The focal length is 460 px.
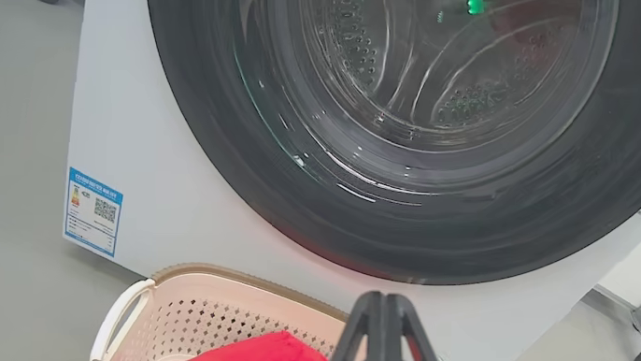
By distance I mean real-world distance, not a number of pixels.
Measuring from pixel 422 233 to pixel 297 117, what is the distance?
16.1 centimetres

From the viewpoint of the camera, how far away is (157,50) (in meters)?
0.450

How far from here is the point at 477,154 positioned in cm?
44.0

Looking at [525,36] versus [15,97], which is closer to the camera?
[525,36]

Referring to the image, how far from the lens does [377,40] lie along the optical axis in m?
0.454

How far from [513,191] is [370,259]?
0.503ft

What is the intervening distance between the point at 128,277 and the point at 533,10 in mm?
531

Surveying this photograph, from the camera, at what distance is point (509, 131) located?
42.0 cm

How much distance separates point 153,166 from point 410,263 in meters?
0.282

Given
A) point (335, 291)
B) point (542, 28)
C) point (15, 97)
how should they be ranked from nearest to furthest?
point (542, 28) → point (335, 291) → point (15, 97)

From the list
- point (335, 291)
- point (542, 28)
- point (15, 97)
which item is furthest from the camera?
point (15, 97)

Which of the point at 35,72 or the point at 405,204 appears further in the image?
the point at 35,72

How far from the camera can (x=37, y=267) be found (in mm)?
546

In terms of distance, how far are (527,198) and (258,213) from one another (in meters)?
0.257

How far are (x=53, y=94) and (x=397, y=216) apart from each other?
0.628 m

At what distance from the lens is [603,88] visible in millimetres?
354

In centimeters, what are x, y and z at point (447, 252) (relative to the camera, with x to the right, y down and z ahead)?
(12.4, 6.9, 43.1)

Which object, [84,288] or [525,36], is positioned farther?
[84,288]

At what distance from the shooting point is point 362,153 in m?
0.463

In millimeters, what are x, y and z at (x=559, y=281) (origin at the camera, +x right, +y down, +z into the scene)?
(236, 97, 415)

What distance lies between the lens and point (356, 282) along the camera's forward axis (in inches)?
20.25

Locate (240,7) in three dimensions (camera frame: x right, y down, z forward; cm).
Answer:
(-6.3, -14.0, 41.5)

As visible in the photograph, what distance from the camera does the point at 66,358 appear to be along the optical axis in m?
0.476
